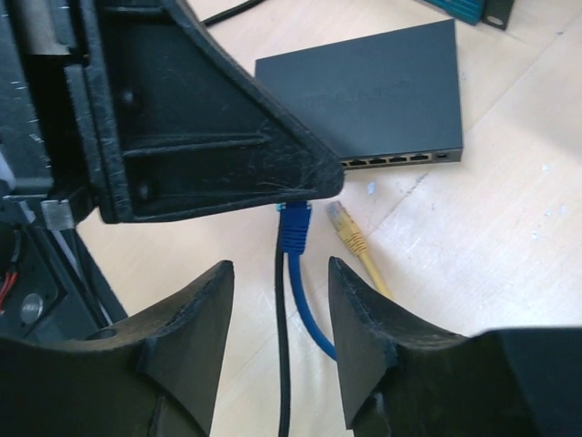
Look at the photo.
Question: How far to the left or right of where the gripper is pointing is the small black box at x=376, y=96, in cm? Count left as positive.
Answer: -6.7

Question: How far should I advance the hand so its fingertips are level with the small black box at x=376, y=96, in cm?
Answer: 15.5

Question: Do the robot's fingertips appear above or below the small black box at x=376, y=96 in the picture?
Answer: below

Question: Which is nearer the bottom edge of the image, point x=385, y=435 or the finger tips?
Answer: point x=385, y=435

